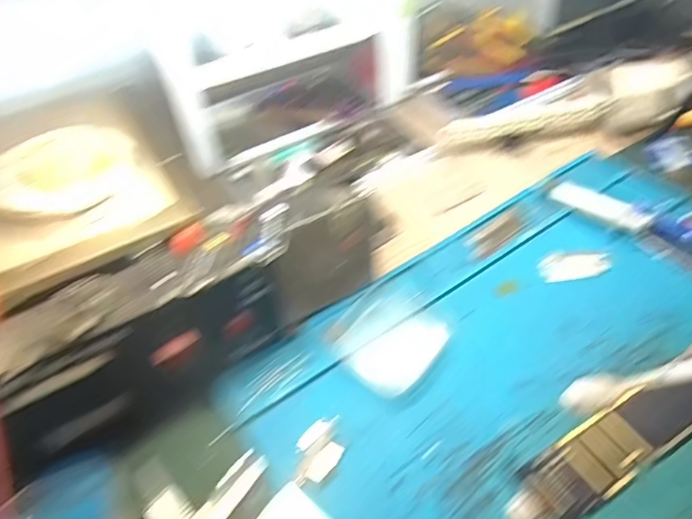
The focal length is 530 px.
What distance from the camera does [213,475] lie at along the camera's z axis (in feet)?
0.985

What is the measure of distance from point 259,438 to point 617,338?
0.235 metres

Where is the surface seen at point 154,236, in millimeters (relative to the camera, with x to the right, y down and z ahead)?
(-104, -13, 288)

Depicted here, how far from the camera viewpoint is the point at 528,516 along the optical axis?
0.270 m

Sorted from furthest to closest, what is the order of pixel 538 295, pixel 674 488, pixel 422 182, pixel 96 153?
pixel 422 182
pixel 538 295
pixel 96 153
pixel 674 488

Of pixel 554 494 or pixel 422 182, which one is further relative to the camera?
pixel 422 182

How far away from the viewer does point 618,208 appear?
400 mm

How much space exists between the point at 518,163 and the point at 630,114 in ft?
0.341

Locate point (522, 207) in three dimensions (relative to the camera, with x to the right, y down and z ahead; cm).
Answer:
(14.3, -4.2, 42.8)

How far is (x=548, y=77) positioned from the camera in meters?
0.546

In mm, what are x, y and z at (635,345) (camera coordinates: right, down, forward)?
(185, 55, 337)

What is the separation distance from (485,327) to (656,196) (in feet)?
0.655

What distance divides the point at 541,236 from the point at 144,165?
0.286 metres

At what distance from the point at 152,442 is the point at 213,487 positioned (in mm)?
46

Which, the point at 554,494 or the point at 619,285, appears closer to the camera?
the point at 554,494

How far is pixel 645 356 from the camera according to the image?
328 millimetres

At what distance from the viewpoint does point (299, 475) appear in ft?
0.959

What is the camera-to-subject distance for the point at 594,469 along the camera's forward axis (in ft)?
0.928

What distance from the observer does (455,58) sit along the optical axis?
58.4 cm

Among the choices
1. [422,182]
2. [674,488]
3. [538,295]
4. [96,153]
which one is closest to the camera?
[674,488]

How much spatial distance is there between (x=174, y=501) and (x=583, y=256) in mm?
318

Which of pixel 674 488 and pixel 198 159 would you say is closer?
pixel 674 488

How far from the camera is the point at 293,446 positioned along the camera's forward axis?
0.305m
